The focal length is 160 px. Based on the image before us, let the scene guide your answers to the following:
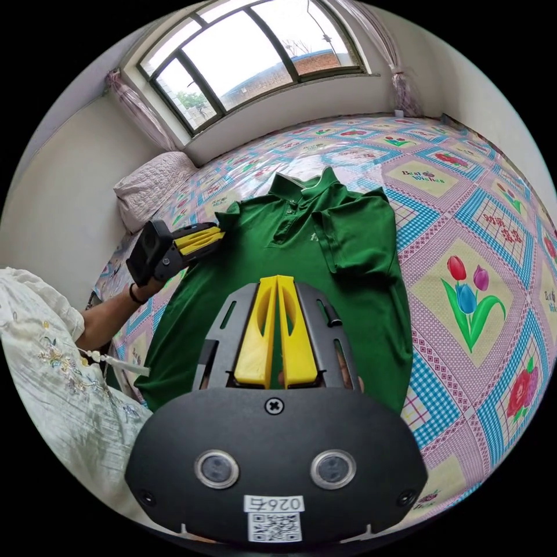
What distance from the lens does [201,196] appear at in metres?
0.855

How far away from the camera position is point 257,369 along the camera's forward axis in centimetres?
6.3

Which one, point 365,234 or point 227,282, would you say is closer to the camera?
point 365,234

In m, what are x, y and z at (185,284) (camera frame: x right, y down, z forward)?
(-0.277, 0.004, 0.432)

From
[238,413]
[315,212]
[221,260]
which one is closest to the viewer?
[238,413]

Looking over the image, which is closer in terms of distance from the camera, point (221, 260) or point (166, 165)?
point (221, 260)

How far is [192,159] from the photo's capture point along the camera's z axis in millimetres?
1601

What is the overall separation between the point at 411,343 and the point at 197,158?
251.4 centimetres

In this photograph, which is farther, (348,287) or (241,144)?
(241,144)

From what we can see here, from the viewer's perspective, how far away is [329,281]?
26.4 centimetres

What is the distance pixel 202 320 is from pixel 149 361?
0.250 meters

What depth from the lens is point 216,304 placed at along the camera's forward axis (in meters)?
0.346

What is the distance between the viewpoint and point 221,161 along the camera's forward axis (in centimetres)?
127.2

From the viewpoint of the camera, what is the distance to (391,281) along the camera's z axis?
212 mm

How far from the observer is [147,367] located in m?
0.343

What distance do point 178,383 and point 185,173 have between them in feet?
7.366

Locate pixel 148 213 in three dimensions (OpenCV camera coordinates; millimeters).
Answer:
(-1435, -746, 1347)

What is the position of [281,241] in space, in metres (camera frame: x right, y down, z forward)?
(0.004, -0.091, 0.353)

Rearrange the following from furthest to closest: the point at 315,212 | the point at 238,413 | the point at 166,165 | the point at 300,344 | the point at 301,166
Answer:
1. the point at 166,165
2. the point at 301,166
3. the point at 315,212
4. the point at 300,344
5. the point at 238,413

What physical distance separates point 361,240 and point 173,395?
0.517 m

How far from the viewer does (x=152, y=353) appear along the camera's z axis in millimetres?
358

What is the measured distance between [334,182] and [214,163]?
1.607 m

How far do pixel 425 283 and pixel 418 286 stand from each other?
0.050ft
